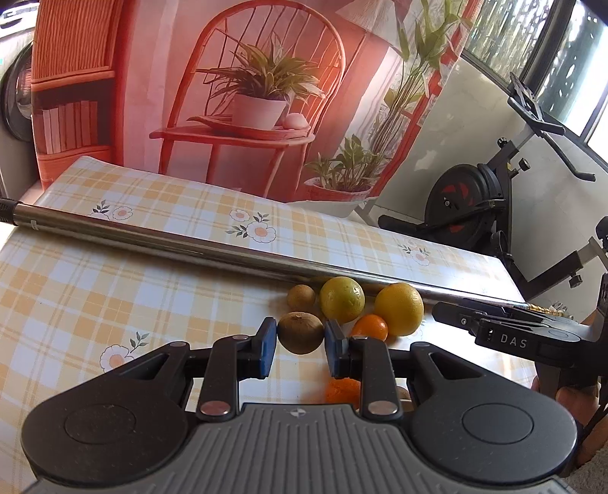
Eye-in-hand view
Work out how far the point at x=488, y=231 is from the point at x=351, y=368. [inches]
I get 47.3 inches.
Camera distance of the point at x=351, y=368 in inches?
About 4.0 inches.
what depth is the point at x=475, y=125 at
[inches]
Close to 46.6 inches.
The point at x=488, y=231 or the point at x=501, y=235, which one's closer?
The nearer one is the point at x=501, y=235.
